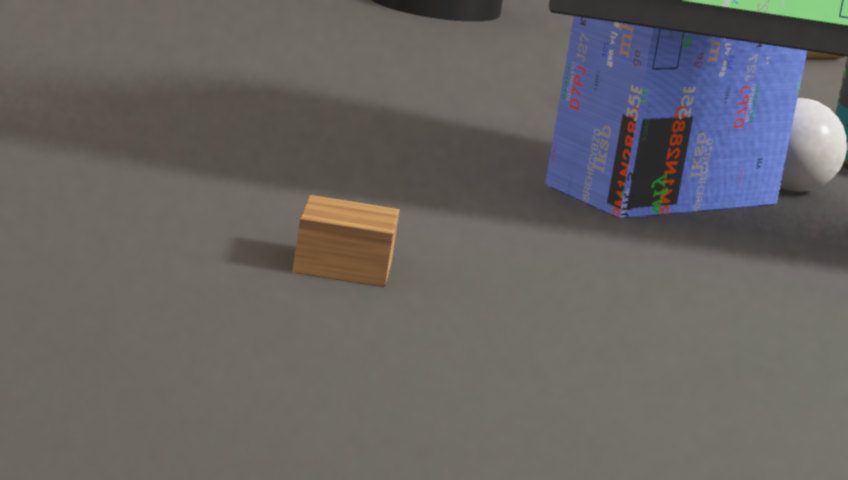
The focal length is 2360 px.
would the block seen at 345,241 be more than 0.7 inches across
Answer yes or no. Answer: yes
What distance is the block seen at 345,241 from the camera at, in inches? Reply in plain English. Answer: I'd estimate 31.5 inches.
